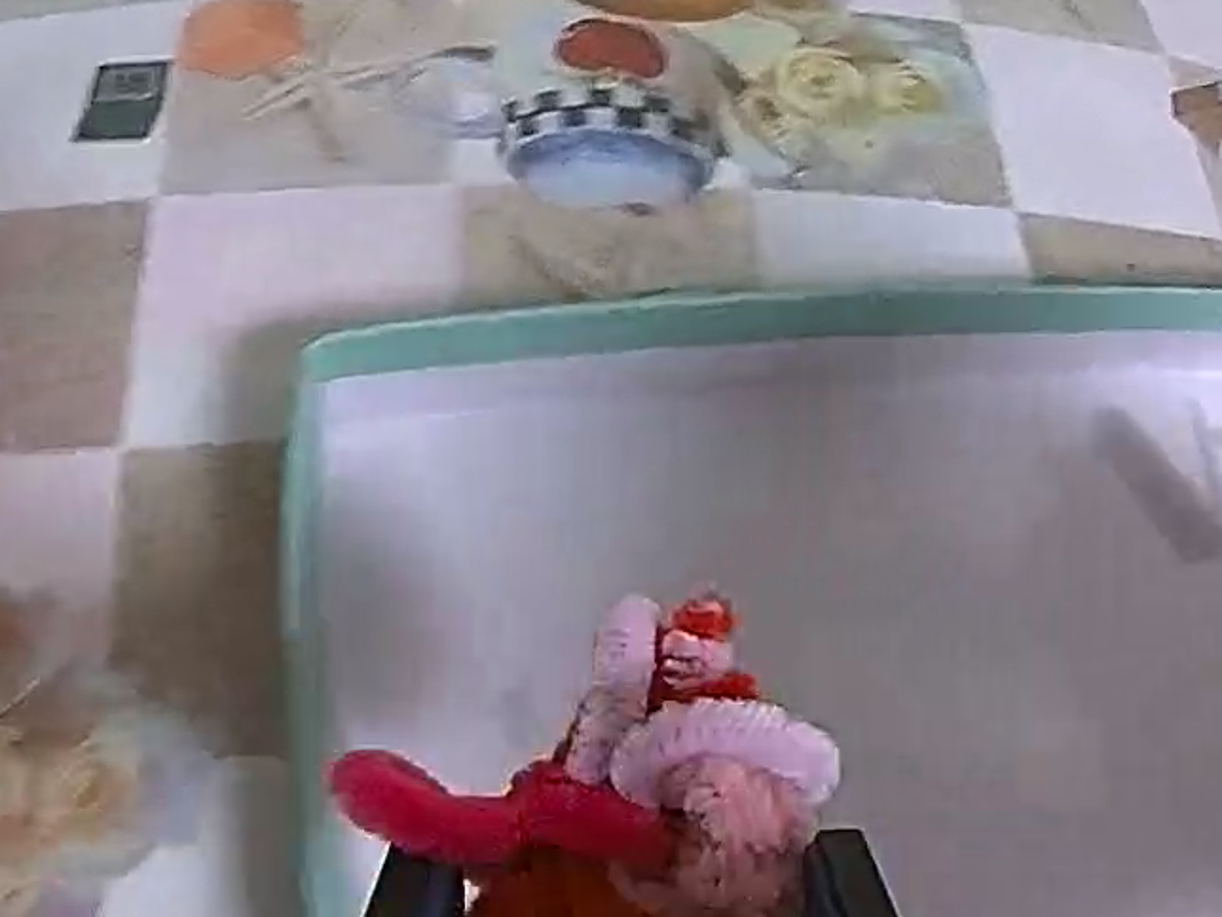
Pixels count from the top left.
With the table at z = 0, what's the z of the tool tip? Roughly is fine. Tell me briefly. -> The tool tip's height over the table is 7 cm.
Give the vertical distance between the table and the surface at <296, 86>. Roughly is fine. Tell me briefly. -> Relative to the table, the height of the surface at <296, 86> is 0 cm.
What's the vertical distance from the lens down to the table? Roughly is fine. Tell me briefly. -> The camera is 20 cm above the table.
